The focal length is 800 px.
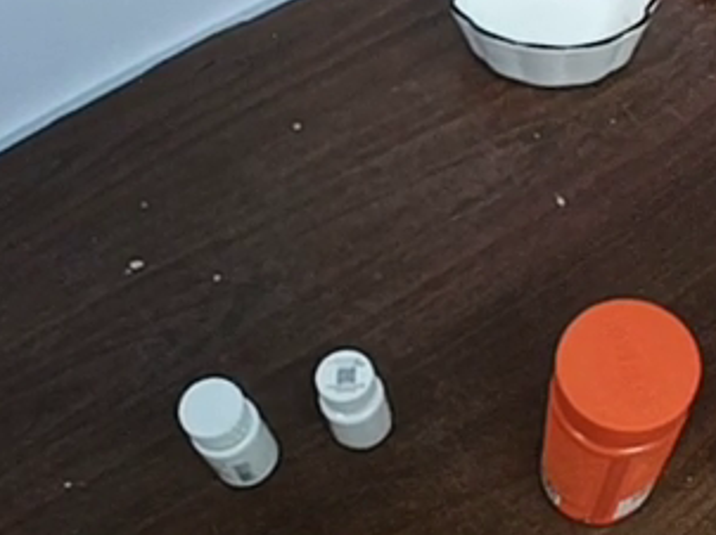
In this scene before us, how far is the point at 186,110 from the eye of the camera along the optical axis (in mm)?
546

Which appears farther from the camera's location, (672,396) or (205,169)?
(205,169)

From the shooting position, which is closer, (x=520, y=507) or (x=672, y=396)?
(x=672, y=396)

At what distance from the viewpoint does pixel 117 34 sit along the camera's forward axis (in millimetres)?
578

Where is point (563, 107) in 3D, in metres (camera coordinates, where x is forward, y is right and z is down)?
(0.486, 0.130, -0.099)

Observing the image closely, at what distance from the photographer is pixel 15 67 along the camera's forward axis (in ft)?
1.814

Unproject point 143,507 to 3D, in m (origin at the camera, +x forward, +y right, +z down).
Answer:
(0.376, -0.105, 0.121)

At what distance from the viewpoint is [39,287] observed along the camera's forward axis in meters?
0.472

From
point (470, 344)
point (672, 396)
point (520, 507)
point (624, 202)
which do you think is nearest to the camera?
point (672, 396)

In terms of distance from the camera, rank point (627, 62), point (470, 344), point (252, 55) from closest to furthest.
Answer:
point (470, 344) → point (627, 62) → point (252, 55)

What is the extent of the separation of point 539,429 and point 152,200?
0.922ft

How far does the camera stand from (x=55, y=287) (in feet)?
1.541

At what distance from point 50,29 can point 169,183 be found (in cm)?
16.8

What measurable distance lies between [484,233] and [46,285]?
0.268 meters

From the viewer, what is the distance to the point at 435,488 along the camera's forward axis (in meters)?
0.360

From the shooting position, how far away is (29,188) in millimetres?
528

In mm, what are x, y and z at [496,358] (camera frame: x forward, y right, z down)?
(394, 69, 46)

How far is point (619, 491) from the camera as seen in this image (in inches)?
11.72

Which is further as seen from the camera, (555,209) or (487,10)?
(487,10)

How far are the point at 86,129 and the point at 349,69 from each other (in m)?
0.198

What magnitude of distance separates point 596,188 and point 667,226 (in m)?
0.048

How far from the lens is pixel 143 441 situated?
0.398 metres

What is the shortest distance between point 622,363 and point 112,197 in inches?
14.13
